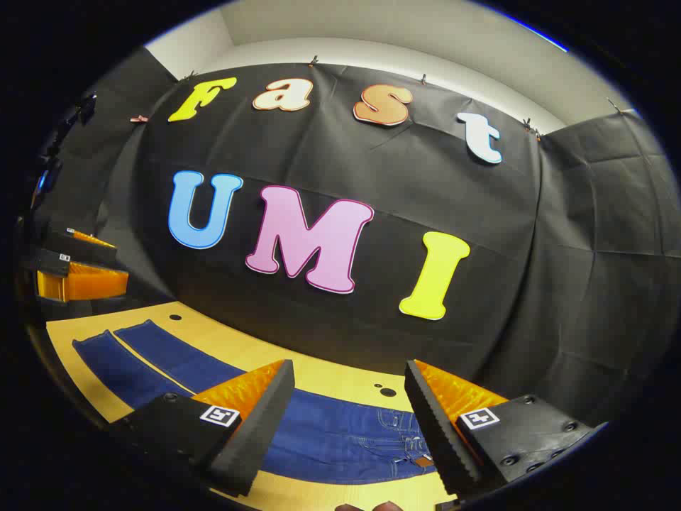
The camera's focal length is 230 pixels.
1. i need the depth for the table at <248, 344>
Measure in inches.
28.4 in
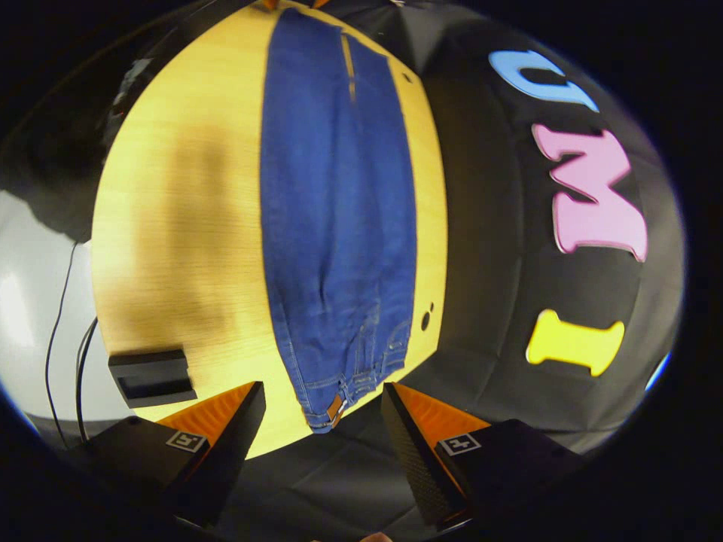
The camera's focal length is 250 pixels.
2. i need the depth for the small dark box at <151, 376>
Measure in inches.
4.9 in
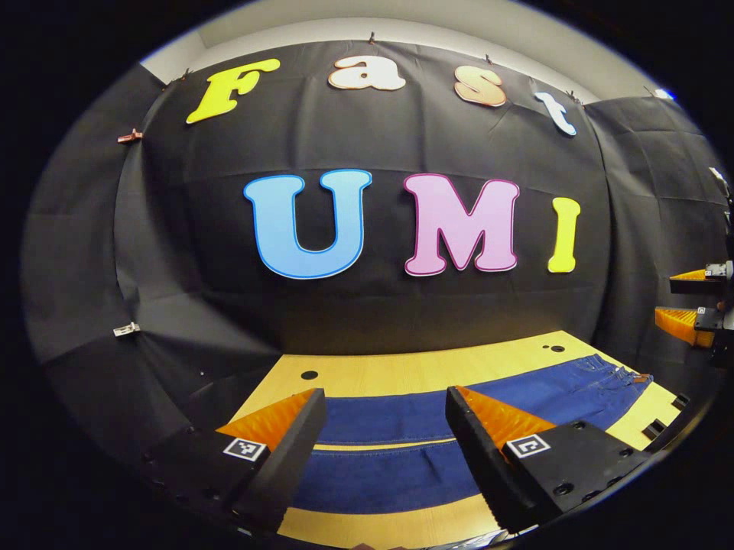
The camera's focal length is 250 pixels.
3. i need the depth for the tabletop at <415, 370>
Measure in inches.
23.4 in
